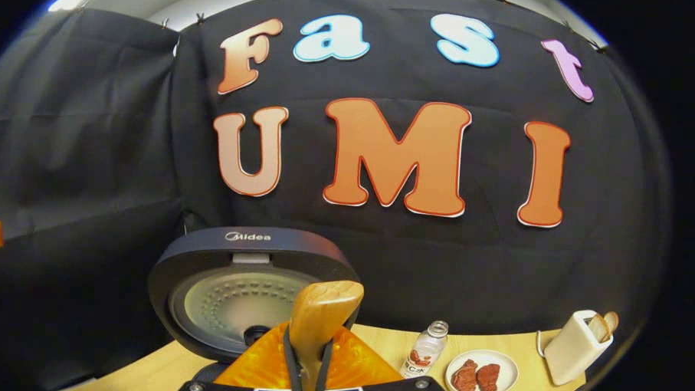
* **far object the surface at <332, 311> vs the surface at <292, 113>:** surface at <292, 113>
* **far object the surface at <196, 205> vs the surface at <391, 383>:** surface at <196, 205>
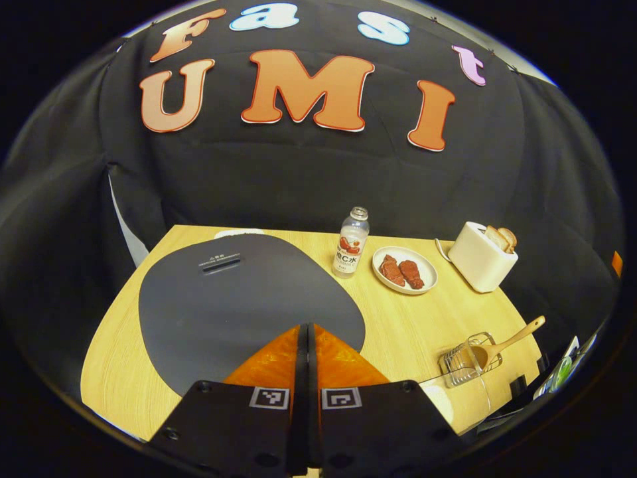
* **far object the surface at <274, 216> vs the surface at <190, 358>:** surface at <274, 216>
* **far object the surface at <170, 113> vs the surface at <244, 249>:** surface at <170, 113>
